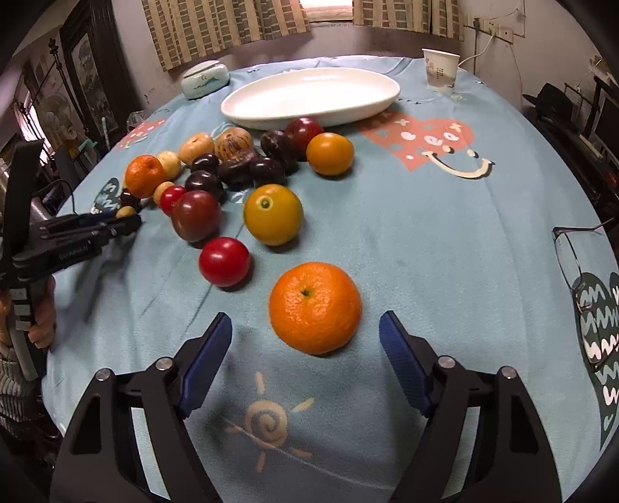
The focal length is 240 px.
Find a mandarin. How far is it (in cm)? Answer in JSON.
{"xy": [315, 307], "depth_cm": 9.9}
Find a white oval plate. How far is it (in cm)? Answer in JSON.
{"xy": [309, 94], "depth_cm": 32.2}
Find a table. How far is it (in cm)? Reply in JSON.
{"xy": [444, 240], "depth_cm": 14.1}
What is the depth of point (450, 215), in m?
0.152
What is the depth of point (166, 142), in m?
0.324
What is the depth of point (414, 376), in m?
0.070
